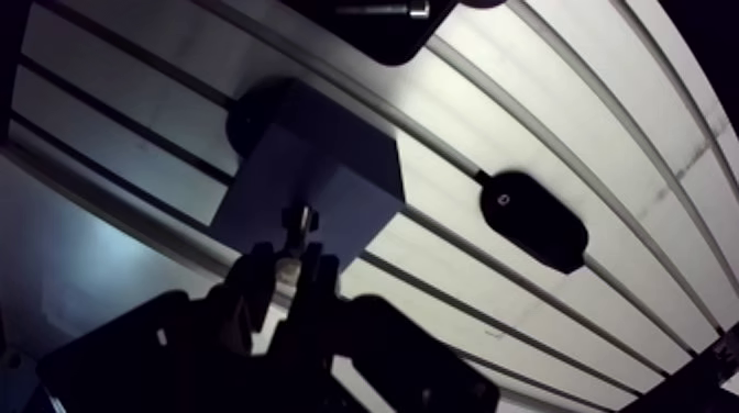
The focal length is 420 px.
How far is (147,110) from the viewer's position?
243 mm

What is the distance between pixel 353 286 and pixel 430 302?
67 mm

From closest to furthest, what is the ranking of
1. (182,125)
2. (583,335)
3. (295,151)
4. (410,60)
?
(295,151)
(410,60)
(182,125)
(583,335)

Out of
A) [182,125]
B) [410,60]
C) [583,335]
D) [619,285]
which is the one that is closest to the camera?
[410,60]

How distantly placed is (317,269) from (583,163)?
21.1 centimetres

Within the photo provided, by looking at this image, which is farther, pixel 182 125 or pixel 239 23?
pixel 182 125

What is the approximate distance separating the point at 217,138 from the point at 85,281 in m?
0.204

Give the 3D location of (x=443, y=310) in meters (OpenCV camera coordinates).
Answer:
(0.067, 0.078, 0.349)

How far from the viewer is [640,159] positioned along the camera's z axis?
26.1cm

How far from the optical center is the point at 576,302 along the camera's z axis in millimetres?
347

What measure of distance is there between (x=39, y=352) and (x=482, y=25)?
0.589 m

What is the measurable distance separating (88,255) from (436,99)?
301 millimetres

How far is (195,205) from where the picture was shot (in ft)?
0.943

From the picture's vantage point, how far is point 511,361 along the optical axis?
0.399m

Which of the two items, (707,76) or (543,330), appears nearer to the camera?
(707,76)

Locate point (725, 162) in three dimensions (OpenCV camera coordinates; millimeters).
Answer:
(313, -49, 264)

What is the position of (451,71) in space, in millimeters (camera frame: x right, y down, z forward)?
(50, -85, 233)

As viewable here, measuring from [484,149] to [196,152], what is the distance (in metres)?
0.189

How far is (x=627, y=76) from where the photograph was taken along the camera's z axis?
226 mm

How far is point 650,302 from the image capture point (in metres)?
0.352

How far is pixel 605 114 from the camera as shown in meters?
0.243

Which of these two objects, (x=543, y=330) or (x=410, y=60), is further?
(x=543, y=330)

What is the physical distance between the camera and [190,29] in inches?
8.44
